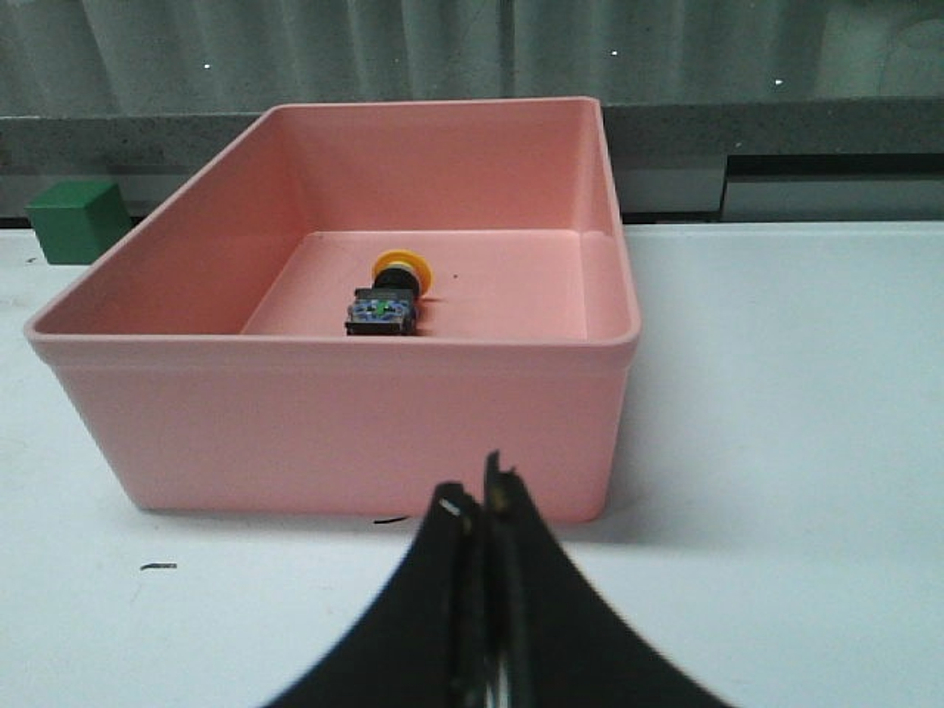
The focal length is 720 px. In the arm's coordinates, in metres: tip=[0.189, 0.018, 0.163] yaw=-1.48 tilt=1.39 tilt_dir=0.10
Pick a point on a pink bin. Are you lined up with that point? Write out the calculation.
Pink bin: at (201, 354)
Where the gripper would land if lowered vertically: below the image
Offset right in the image ~ -0.109 m
Offset up in the image ~ 0.149 m
Image right, in the arm's axes = (cos(yaw), sin(yaw)) = (cos(-1.48), sin(-1.48)) = (0.091, -0.996)
Image up, in the arm's axes = (-sin(yaw), cos(yaw)) = (0.996, 0.091)
Move = offset right * image right + offset up * image up = -0.109 * (0.091, -0.996) + 0.149 * (0.996, 0.091) = (0.138, 0.122) m
Goal = tip + move = (0.189, 0.018) + (0.138, 0.122) = (0.327, 0.140) m
Distance to move = sqrt(0.138**2 + 0.122**2) = 0.184 m
Lined up (within 0.02 m)? 0.184 >= 0.02, so no
